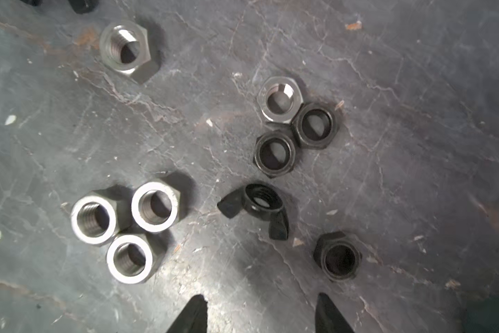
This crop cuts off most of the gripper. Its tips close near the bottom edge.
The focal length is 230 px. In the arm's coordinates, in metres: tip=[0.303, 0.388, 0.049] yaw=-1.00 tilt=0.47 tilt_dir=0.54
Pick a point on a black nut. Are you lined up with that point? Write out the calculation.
Black nut: pixel (337, 255)
Going straight down, the gripper lands at: (261, 280)
Error right in the picture ≈ 0.039 m
Error up in the picture ≈ 0.015 m
Picture right, in the arm's axes = (cos(yaw), sin(yaw)) = (cos(-1.00), sin(-1.00)) = (0.540, -0.841)
Picture up, in the arm's axes = (-sin(yaw), cos(yaw)) = (0.841, 0.540)
Move = error right × picture right + error up × picture up = 0.039 × (0.540, -0.841) + 0.015 × (0.841, 0.540) = (0.034, -0.025) m
Goal = tip + move = (0.303, 0.388) + (0.034, -0.025) = (0.337, 0.363) m
Distance to move = √(0.034² + (-0.025)²) = 0.042 m
Lined up (within 0.02 m)? 0.042 ≥ 0.02, so no
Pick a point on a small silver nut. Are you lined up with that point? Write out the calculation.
Small silver nut: pixel (156, 216)
Going straight down, the gripper lands at: (261, 280)
Error right in the picture ≈ -0.056 m
Error up in the picture ≈ 0.033 m
Picture right, in the arm's axes = (cos(yaw), sin(yaw)) = (cos(-1.00), sin(-1.00)) = (0.540, -0.841)
Picture up, in the arm's axes = (-sin(yaw), cos(yaw)) = (0.841, 0.540)
Move = error right × picture right + error up × picture up = -0.056 × (0.540, -0.841) + 0.033 × (0.841, 0.540) = (-0.002, 0.065) m
Goal = tip + move = (0.303, 0.388) + (-0.002, 0.065) = (0.301, 0.453) m
Distance to move = √((-0.002)² + 0.065²) = 0.065 m
Lined up (within 0.02 m)? 0.065 ≥ 0.02, so no
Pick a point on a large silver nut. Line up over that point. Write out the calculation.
Large silver nut: pixel (130, 55)
Going straight down, the gripper lands at: (261, 280)
Error right in the picture ≈ -0.070 m
Error up in the picture ≈ 0.113 m
Picture right, in the arm's axes = (cos(yaw), sin(yaw)) = (cos(-1.00), sin(-1.00)) = (0.540, -0.841)
Picture up, in the arm's axes = (-sin(yaw), cos(yaw)) = (0.841, 0.540)
Move = error right × picture right + error up × picture up = -0.070 × (0.540, -0.841) + 0.113 × (0.841, 0.540) = (0.057, 0.120) m
Goal = tip + move = (0.303, 0.388) + (0.057, 0.120) = (0.360, 0.508) m
Distance to move = √(0.057² + 0.120²) = 0.133 m
Lined up before moving (within 0.02 m)? 0.133 ≥ 0.02, so no
